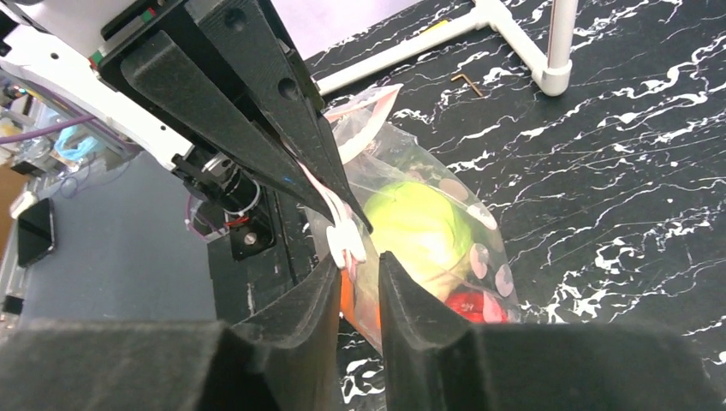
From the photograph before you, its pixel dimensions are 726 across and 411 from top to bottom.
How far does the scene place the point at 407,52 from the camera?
0.622 meters

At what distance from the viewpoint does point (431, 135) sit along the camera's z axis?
543mm

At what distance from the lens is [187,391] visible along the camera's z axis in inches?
1.19

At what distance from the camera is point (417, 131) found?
0.555m

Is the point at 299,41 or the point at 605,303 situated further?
the point at 299,41

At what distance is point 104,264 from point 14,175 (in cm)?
44.7

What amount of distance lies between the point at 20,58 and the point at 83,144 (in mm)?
426

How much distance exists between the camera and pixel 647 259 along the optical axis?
0.379 metres

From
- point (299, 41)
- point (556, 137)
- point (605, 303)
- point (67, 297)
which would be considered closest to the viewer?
point (605, 303)

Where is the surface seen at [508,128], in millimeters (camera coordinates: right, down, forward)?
(199, -110, 506)

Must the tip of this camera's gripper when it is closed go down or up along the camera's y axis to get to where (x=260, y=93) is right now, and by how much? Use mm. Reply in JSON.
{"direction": "up", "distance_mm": 65}

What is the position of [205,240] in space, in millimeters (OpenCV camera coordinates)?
(-251, 49, 585)

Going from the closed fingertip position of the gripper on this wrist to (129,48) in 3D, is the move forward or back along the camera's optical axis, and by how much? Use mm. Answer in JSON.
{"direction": "back", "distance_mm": 20}

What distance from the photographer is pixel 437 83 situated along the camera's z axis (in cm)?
58.9

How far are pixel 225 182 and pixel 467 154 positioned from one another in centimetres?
32.8

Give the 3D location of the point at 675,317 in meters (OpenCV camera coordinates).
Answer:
(0.296, 0.102, 0.348)

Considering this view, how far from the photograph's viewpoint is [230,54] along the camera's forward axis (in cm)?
13.8

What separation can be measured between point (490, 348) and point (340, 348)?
43.3 cm

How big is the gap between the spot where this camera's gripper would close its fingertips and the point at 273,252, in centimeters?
40.9

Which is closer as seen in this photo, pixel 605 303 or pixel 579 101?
pixel 605 303

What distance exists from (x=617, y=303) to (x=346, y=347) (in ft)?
0.955

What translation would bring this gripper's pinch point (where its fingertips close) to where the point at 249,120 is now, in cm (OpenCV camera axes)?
(-4.7, -5.8, 1.1)

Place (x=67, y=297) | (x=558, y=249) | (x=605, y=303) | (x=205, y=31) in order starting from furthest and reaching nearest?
(x=67, y=297) > (x=558, y=249) > (x=605, y=303) > (x=205, y=31)

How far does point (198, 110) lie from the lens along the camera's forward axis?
0.142 m

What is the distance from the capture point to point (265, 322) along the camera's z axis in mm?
77

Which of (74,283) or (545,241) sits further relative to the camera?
(74,283)

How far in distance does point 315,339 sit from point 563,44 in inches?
19.48
